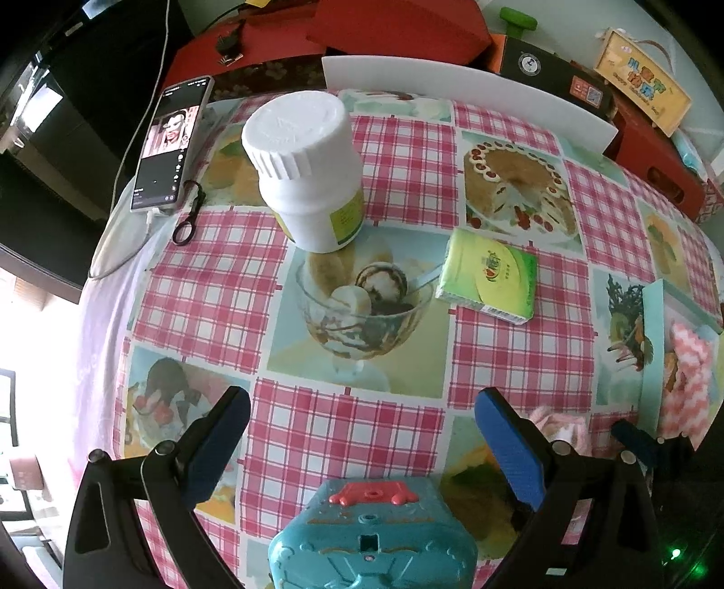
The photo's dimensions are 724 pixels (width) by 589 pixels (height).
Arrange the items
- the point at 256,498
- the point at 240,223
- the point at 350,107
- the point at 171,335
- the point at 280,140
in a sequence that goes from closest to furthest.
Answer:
the point at 280,140 → the point at 256,498 → the point at 171,335 → the point at 240,223 → the point at 350,107

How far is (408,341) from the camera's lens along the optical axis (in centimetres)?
17.4

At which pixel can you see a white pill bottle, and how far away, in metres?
[308,168], 0.107 metres

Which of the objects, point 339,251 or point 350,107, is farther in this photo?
point 350,107

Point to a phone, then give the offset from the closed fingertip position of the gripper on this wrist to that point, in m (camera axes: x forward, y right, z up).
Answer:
(170, 145), offset (0.069, -0.198, 0.208)

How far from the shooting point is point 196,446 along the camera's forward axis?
6.7 centimetres

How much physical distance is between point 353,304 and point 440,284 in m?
0.06

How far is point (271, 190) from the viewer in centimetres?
12.5

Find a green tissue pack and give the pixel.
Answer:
(489, 277)

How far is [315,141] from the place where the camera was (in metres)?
0.10

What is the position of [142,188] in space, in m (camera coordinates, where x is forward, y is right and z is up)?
(0.205, -0.232, 0.131)

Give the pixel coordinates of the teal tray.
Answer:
(654, 345)

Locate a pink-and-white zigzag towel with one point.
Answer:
(688, 372)

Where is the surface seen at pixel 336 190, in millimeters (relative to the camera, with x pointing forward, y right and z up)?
(129, -12, 61)

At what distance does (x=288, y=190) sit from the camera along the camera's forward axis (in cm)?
12.1

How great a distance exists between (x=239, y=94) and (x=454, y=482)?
656 millimetres

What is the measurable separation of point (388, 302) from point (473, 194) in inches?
4.59

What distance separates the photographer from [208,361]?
17.5 centimetres

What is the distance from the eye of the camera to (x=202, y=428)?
75 millimetres

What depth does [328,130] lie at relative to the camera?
9.8 cm

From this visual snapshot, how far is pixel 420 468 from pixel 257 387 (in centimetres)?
11.7

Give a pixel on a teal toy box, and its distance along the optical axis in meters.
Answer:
(371, 537), 0.074 meters

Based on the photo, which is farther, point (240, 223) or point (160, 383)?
point (240, 223)
